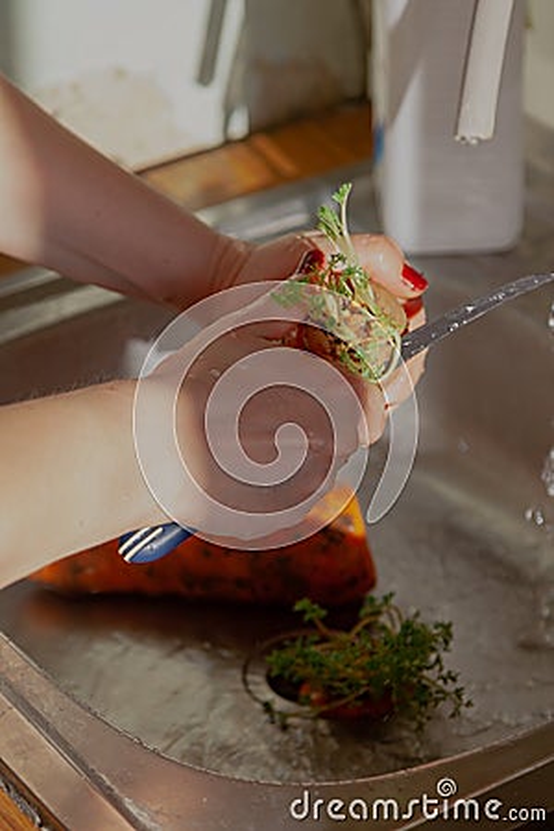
The sprig of green herb seen at (368, 663) appears at a camera distance of 1.52 m.
